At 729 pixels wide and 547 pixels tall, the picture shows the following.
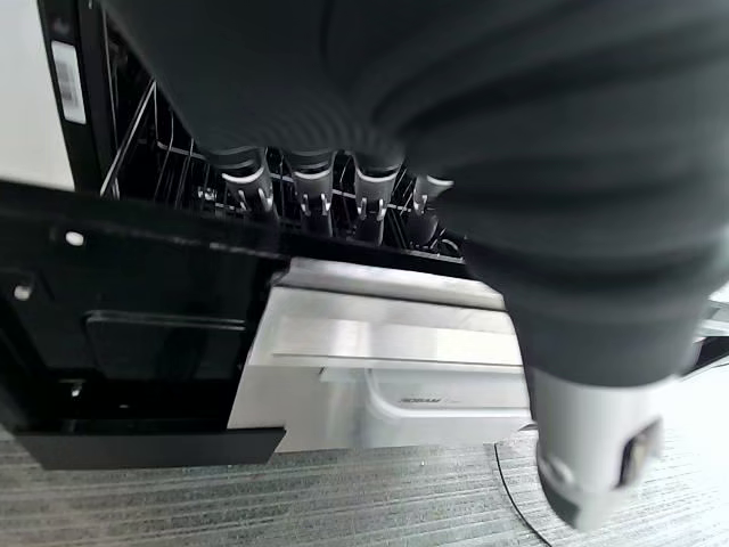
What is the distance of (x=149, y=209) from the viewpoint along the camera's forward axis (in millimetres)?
122

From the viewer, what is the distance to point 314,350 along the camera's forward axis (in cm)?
19.4

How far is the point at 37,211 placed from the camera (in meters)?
0.109

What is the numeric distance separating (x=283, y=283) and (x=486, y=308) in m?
0.107

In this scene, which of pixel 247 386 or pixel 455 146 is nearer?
pixel 455 146

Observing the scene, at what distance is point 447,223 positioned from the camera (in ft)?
0.249

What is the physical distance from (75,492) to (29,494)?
5.4cm

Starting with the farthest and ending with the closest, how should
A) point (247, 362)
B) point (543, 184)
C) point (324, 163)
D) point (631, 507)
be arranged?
1. point (631, 507)
2. point (247, 362)
3. point (324, 163)
4. point (543, 184)

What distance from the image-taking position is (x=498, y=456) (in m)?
0.782

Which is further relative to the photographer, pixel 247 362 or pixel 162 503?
pixel 162 503

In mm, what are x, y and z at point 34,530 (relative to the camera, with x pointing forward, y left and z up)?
(451, 434, -309)

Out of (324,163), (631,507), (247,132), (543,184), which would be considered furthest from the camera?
(631,507)

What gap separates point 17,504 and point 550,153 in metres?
0.702

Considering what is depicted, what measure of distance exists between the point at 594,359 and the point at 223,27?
3.83 inches

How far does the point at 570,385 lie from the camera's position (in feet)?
0.280

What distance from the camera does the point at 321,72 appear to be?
2.48 inches

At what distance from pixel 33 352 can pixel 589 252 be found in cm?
22.0

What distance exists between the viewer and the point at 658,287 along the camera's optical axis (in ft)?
0.213

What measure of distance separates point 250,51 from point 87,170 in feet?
1.291

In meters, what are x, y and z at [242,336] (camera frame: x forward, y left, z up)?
(0.177, 0.064, -0.022)

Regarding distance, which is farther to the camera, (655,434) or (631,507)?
(631,507)

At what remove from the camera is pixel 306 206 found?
151 millimetres

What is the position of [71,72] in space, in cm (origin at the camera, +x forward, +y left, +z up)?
(28.3, 23.9, 17.6)
